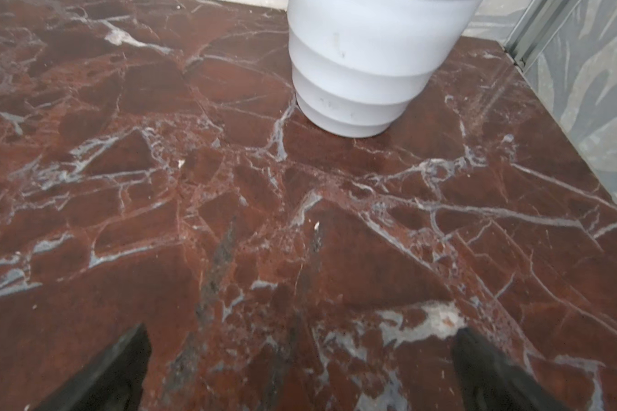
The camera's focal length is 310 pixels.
Lining my fingers up with the white plant pot at (x=367, y=45) takes a sideways move of 4 centimeters right.
For the arm to point straight at the white plant pot at (x=367, y=45), its up/down shift in the gripper's own frame is 7 centimeters up.
